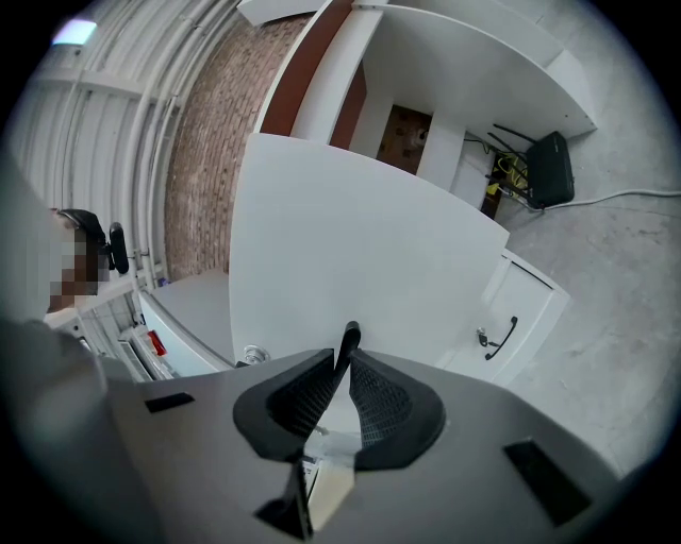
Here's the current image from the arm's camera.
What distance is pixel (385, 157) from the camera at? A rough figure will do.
645 mm
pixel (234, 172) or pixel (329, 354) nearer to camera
pixel (329, 354)
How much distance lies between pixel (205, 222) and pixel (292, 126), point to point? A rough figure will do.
1186 mm
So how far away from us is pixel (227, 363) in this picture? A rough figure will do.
440 mm
